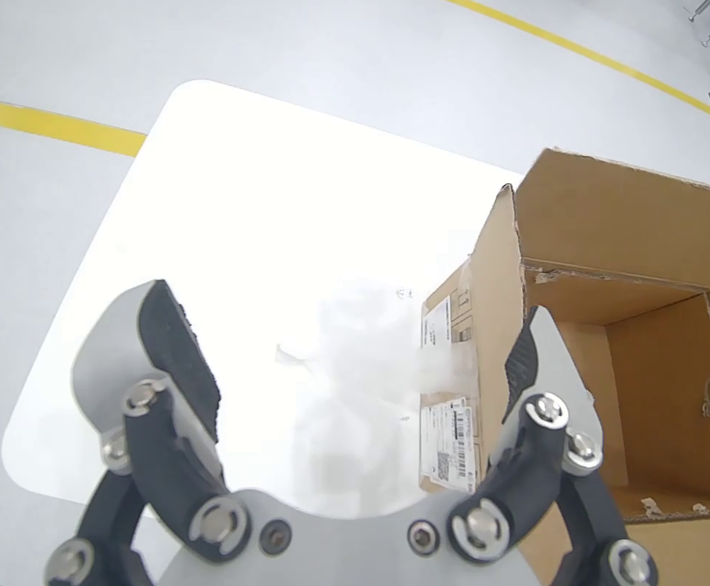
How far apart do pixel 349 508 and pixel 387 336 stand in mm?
208

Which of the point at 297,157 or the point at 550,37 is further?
the point at 550,37

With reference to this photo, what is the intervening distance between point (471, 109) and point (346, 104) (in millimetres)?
598

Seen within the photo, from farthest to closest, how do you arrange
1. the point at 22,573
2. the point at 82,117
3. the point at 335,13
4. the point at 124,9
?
the point at 335,13, the point at 124,9, the point at 82,117, the point at 22,573

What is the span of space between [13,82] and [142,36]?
48.8 centimetres

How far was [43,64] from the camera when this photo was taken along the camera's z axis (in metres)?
1.158

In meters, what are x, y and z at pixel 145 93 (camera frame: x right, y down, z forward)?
(-0.759, -0.721, 1.213)

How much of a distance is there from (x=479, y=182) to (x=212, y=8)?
5.092 feet

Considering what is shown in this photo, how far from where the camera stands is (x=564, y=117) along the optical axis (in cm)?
172.2

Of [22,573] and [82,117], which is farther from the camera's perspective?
[82,117]

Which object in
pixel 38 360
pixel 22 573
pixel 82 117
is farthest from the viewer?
pixel 82 117

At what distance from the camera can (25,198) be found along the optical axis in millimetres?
1004

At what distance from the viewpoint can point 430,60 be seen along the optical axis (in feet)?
5.291

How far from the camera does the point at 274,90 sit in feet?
4.416

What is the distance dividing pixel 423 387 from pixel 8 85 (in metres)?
1.684

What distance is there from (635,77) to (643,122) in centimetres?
40.3

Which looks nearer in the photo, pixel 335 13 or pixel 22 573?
pixel 22 573

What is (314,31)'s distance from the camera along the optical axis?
1501 millimetres

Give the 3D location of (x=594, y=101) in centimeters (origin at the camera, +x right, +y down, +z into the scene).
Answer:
(131.4, -105.3, 183.7)

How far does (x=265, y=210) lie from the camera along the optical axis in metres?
0.488

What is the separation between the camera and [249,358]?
0.418 meters

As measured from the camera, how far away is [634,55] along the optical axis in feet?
6.955

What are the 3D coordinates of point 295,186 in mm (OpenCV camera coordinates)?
(-88, -156, 510)
